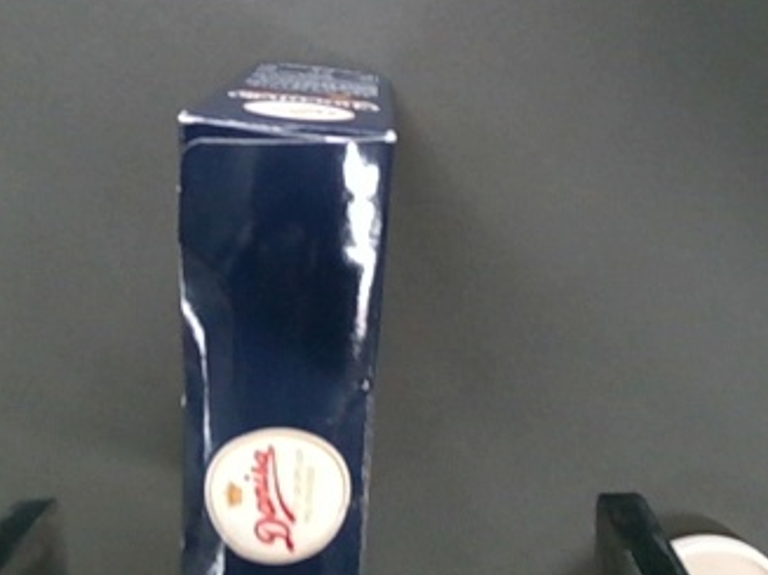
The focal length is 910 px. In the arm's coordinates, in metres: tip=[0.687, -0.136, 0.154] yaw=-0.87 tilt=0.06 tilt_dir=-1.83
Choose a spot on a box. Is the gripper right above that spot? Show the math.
Box: pixel (290, 381)
Spot straight below the gripper: (323, 471)
Offset right in the image: about -0.007 m
Offset up in the image: about 0.019 m
Image right, in the arm's axes = (cos(yaw), sin(yaw)) = (cos(-0.87), sin(-0.87)) = (0.645, -0.764)
Image up, in the arm's axes = (-sin(yaw), cos(yaw)) = (0.764, 0.645)
Move = offset right * image right + offset up * image up = -0.007 * (0.645, -0.764) + 0.019 * (0.764, 0.645) = (0.010, 0.018) m
New position = tip + move = (0.687, -0.136) + (0.010, 0.018) = (0.697, -0.118) m
Length of the move = sqrt(0.010^2 + 0.018^2) = 0.021 m
Lined up (within 0.02 m)? 0.021 >= 0.02, so no
